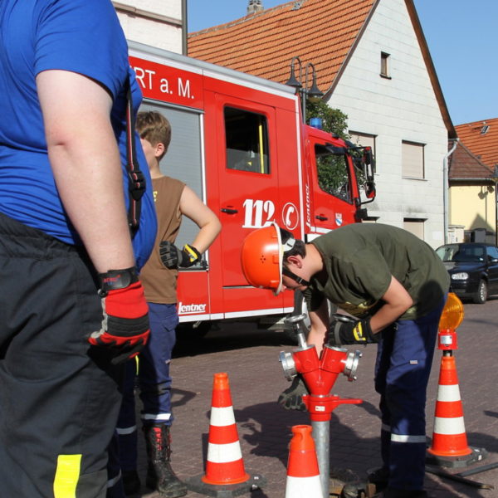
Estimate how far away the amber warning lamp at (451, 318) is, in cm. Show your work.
Endpoints: (456, 295), (444, 350)
Real span ≈ 35.5 cm
Span in the image = √((456 - 444)² + (350 - 295)²) = 56 px
Focal length ≈ 740 px
Distance from the camera = focal length · real span / span in the image = 740 · 35.5 / 56 = 469.1 cm
